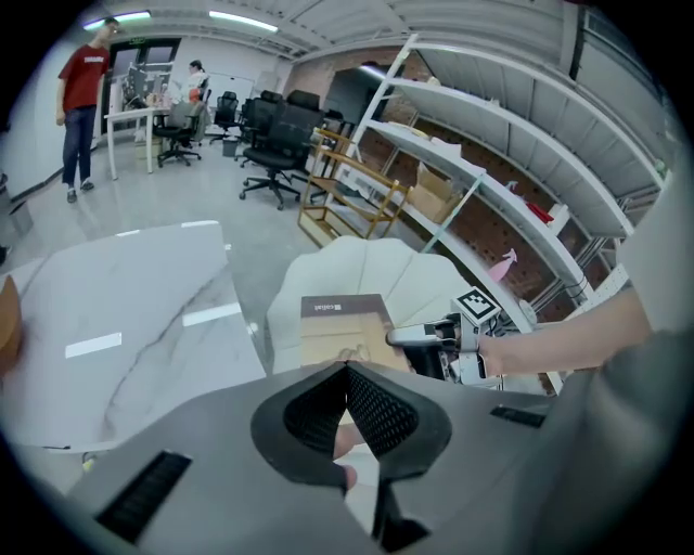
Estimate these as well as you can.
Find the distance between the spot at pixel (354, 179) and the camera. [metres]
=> I'd estimate 1.957 metres.
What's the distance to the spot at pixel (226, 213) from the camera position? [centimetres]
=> Depth: 111.3 centimetres.
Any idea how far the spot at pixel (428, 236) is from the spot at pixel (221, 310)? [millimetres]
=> Approximately 1747 millimetres.
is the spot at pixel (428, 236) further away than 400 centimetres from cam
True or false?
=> False.
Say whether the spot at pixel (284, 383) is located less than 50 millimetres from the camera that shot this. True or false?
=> False.
